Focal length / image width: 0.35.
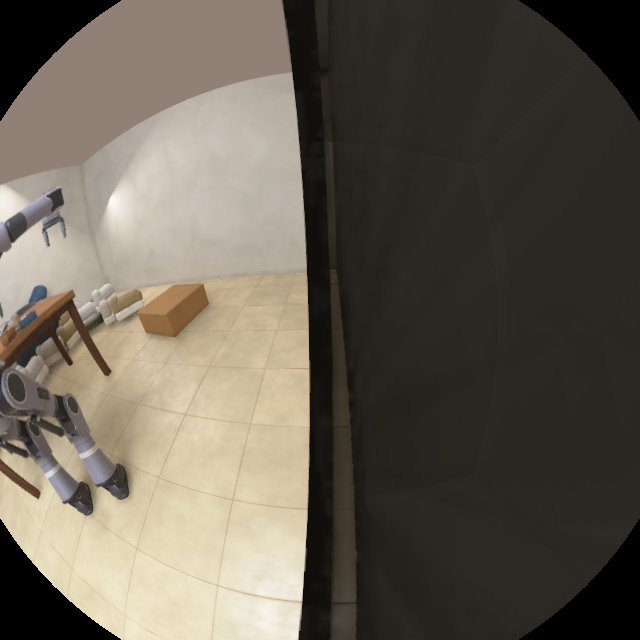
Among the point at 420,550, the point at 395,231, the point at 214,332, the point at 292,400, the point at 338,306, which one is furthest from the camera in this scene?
the point at 338,306

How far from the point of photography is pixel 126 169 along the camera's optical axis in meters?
1.68

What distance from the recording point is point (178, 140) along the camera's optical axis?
63.39 inches

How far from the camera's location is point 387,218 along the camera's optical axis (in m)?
0.27

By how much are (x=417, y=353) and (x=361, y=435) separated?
467mm

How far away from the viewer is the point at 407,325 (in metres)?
0.22

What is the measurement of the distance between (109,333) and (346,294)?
241.2 cm

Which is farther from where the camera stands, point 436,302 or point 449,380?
point 436,302

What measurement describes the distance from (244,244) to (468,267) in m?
2.55

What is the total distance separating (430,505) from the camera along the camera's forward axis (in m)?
0.12

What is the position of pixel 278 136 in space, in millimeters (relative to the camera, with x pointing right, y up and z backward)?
(-409, 1807, -1697)

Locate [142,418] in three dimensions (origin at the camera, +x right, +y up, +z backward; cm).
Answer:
(-99.1, -55.0, -90.9)

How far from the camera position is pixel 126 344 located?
1488mm

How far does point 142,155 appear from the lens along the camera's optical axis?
162.7 centimetres

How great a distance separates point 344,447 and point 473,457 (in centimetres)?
88.1

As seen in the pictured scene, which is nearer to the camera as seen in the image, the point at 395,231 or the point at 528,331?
the point at 528,331

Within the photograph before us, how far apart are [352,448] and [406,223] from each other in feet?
2.83

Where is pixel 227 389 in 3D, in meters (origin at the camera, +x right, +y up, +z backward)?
(-0.505, -0.380, -1.130)

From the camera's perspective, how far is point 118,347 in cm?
145.1

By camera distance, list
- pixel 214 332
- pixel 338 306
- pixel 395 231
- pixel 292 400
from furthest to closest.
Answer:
pixel 338 306
pixel 214 332
pixel 292 400
pixel 395 231

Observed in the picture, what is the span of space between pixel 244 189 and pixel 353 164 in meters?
1.95

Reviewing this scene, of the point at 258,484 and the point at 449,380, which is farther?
the point at 258,484

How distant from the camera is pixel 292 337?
1508mm
